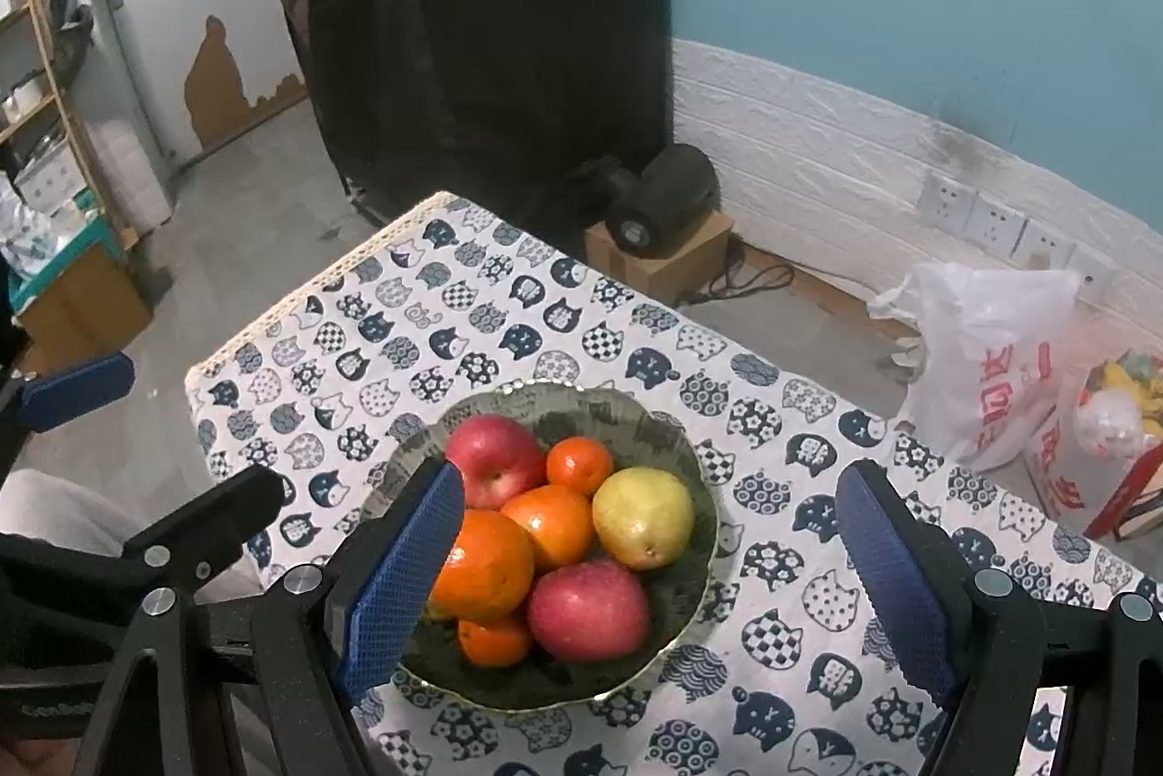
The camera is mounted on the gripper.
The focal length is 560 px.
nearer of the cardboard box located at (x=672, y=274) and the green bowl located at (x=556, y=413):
The green bowl
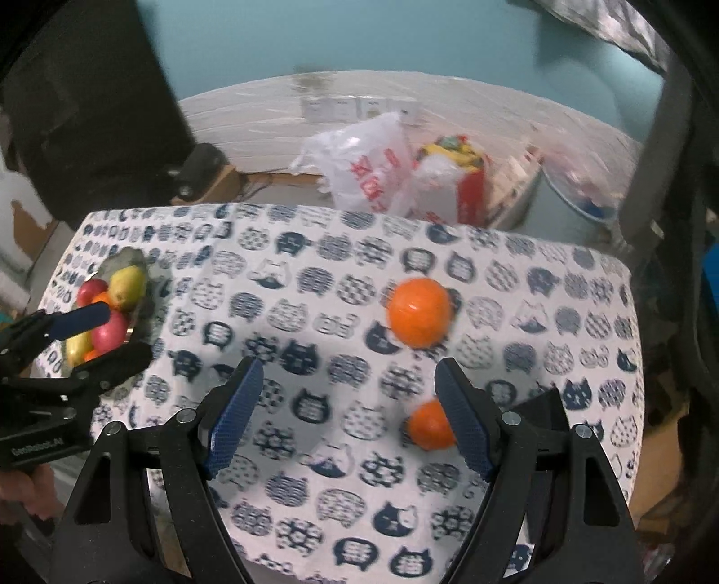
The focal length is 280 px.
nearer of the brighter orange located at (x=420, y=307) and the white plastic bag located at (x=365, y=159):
The brighter orange
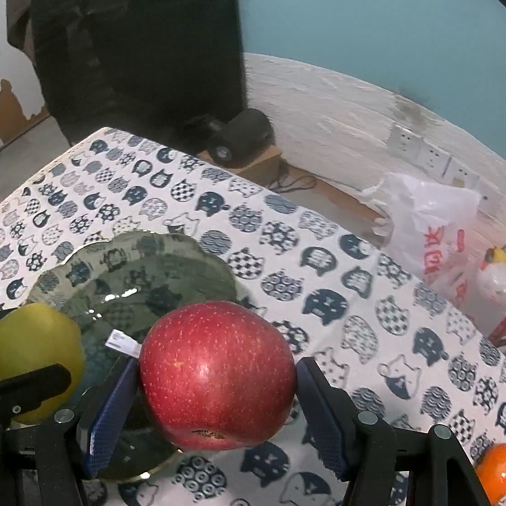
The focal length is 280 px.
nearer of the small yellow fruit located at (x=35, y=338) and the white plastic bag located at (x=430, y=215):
The small yellow fruit
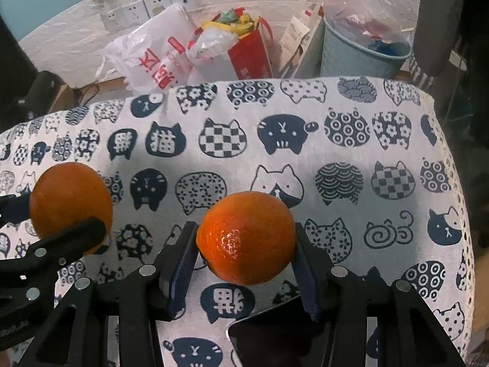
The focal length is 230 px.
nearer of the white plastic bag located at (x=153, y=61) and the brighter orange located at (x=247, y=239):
The brighter orange
